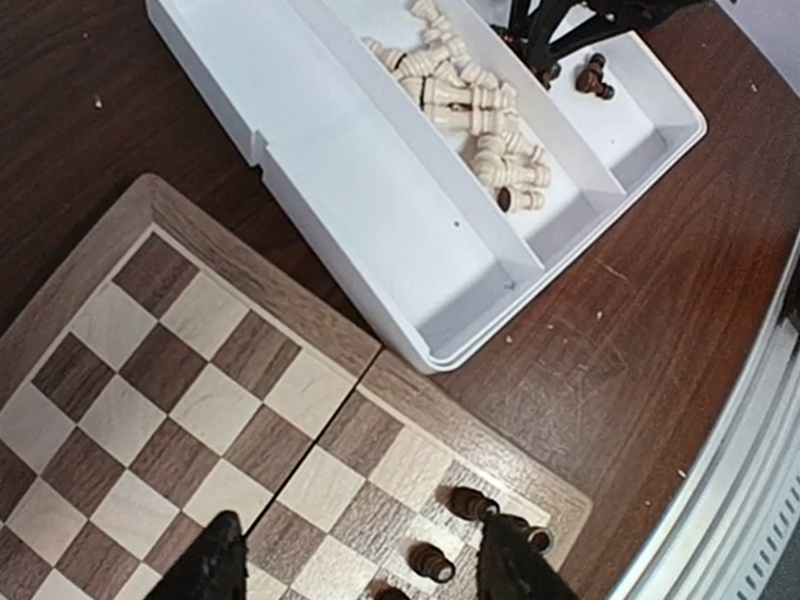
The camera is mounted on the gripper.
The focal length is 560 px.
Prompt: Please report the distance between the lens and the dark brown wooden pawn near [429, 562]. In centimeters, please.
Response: 21.2

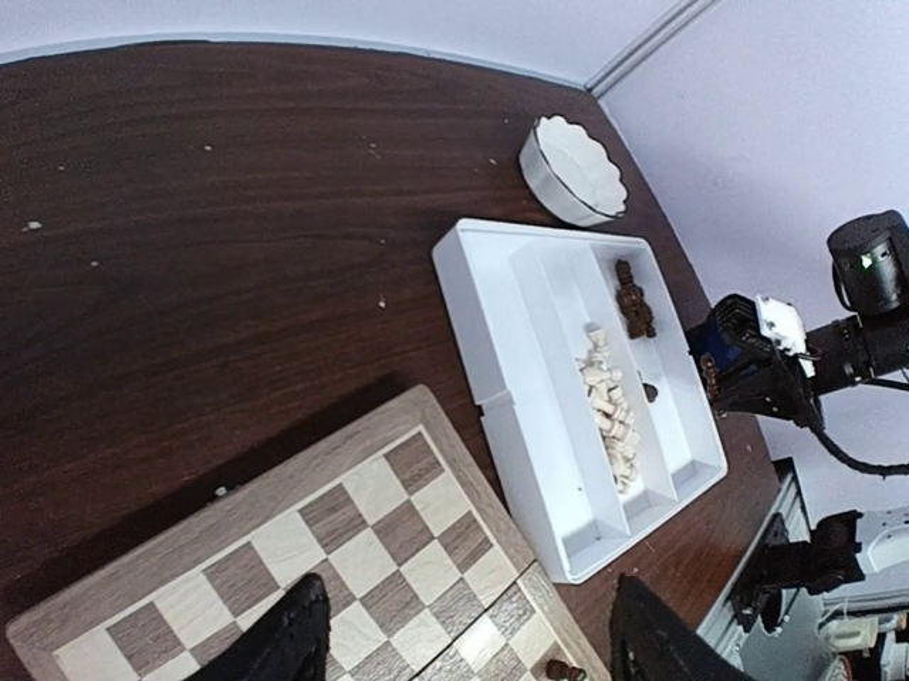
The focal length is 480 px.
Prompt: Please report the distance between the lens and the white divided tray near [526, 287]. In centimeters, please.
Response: 40.8

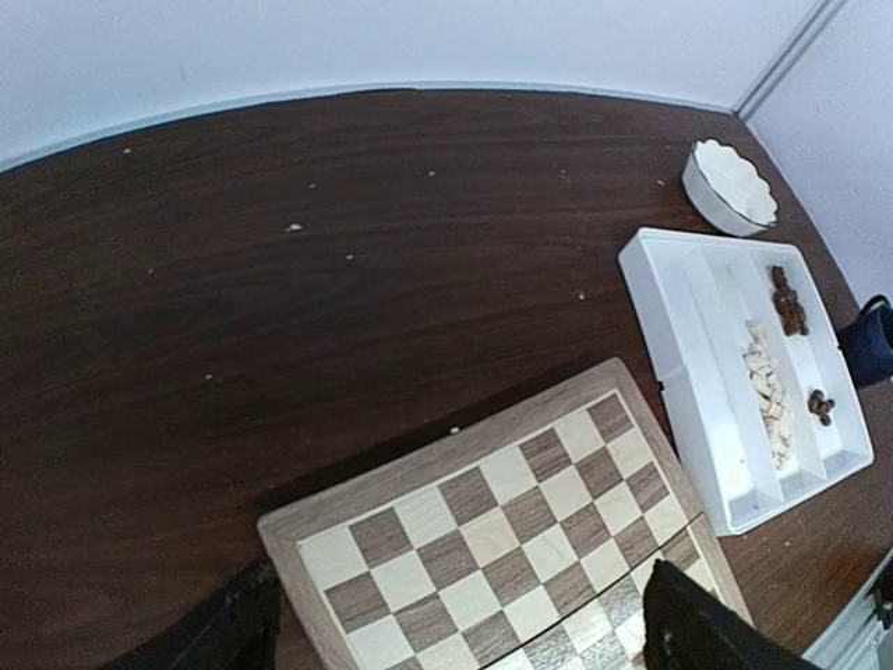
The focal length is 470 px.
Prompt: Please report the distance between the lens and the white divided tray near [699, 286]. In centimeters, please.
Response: 42.4

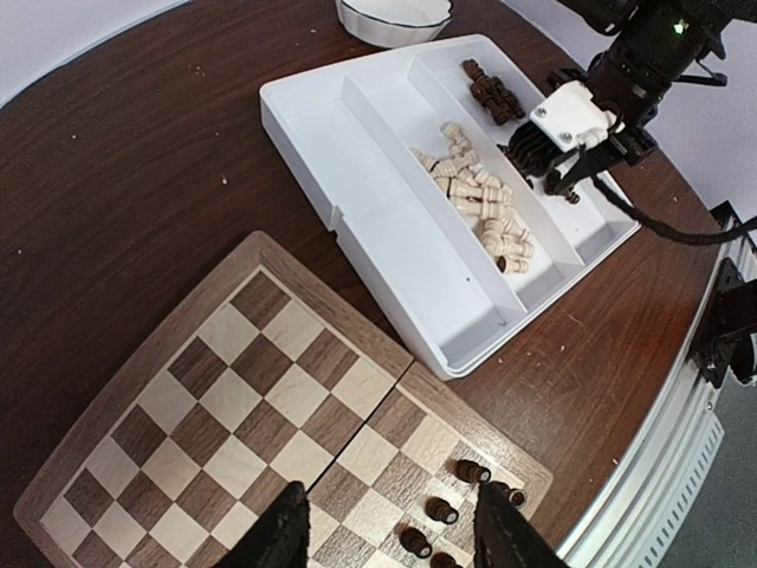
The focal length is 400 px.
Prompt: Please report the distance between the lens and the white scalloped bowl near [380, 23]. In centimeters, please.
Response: 34.6

